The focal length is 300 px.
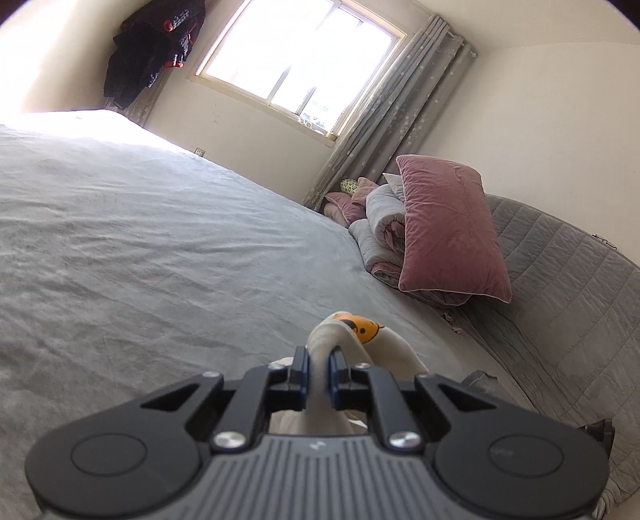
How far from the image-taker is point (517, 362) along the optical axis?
2.798 ft

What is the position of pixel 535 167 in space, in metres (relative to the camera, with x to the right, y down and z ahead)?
(1.178, -0.618, 1.212)

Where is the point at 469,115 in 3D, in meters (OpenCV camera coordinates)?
(1.209, -1.333, 1.892)

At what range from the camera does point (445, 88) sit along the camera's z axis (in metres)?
2.118

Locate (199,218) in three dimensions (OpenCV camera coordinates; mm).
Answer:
(-281, -151, 659)

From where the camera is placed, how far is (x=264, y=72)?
2.065m

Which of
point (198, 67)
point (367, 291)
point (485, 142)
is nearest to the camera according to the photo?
point (367, 291)

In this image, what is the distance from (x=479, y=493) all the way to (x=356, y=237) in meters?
1.394

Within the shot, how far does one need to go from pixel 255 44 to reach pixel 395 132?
57.36 inches

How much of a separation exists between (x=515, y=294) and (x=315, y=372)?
1.144 meters

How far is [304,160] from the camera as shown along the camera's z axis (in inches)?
92.90

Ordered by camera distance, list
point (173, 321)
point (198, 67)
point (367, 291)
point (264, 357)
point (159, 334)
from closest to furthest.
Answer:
point (159, 334), point (173, 321), point (264, 357), point (367, 291), point (198, 67)

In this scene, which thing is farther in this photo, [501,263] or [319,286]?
[501,263]

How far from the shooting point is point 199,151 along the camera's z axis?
217.5 centimetres

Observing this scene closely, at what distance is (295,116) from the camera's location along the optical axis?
2281mm

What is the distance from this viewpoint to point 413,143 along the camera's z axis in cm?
233.8

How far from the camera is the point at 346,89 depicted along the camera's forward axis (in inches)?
89.64

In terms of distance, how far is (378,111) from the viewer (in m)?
2.119

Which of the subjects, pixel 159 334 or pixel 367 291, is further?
pixel 367 291

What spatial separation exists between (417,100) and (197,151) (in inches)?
75.55

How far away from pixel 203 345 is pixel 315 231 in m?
0.891

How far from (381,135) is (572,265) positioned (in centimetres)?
186.1

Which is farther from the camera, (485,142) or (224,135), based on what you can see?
(224,135)
